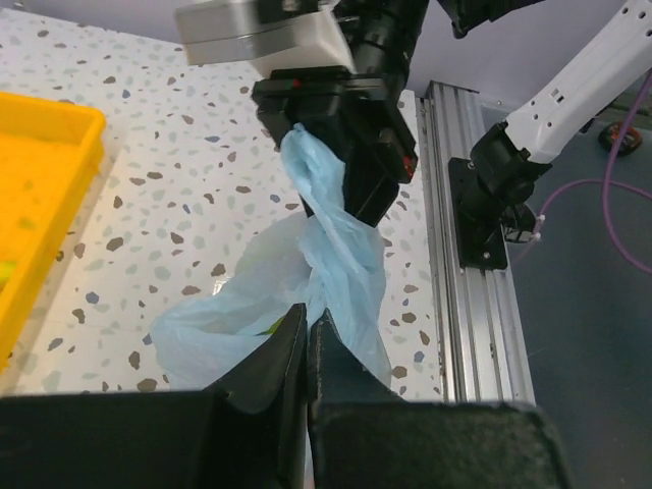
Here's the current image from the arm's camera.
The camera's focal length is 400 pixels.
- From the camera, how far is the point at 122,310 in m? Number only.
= 0.437
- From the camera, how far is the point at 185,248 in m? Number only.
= 0.490
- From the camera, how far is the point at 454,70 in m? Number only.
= 0.736
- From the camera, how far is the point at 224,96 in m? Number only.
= 0.637
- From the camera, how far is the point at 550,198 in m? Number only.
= 0.641
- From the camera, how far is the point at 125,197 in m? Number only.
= 0.509
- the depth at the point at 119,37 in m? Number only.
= 0.662
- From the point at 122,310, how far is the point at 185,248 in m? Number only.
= 0.101
